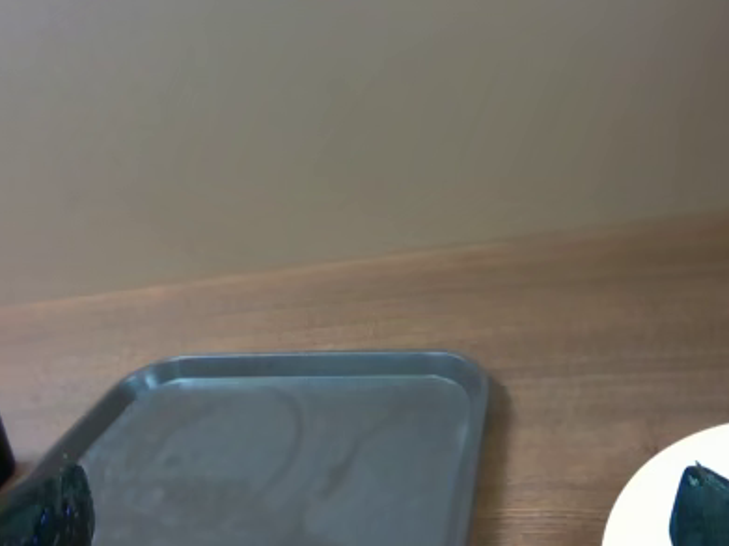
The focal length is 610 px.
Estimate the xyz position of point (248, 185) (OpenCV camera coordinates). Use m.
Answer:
(-0.119, -0.091, 0.630)

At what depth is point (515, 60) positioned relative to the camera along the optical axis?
0.535 metres

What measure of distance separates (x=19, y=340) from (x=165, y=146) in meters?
0.248

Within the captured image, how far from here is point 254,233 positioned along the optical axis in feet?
2.148

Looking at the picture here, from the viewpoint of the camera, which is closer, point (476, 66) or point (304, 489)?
point (304, 489)

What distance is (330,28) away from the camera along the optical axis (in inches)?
21.49

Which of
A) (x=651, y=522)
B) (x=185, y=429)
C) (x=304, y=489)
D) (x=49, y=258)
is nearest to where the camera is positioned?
(x=651, y=522)

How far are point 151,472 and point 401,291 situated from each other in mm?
256

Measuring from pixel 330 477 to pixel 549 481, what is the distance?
125 millimetres

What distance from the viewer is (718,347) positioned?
0.389 m

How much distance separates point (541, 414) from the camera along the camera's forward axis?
1.209 feet

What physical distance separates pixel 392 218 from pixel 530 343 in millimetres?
233

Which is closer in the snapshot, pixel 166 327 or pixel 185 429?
pixel 185 429

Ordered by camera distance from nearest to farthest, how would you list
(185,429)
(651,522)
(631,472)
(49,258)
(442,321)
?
(651,522) < (631,472) < (185,429) < (442,321) < (49,258)

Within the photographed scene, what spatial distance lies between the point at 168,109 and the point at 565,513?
509 mm

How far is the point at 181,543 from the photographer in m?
0.337

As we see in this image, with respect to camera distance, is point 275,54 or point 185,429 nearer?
point 185,429

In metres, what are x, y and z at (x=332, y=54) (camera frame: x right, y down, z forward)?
(-0.029, -0.201, 0.556)

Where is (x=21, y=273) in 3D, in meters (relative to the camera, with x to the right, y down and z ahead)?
(-0.395, 0.000, 0.705)

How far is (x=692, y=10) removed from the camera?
49.6cm

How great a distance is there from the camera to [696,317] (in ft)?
1.389

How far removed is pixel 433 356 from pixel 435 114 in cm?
25.2

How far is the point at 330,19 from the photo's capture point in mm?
542
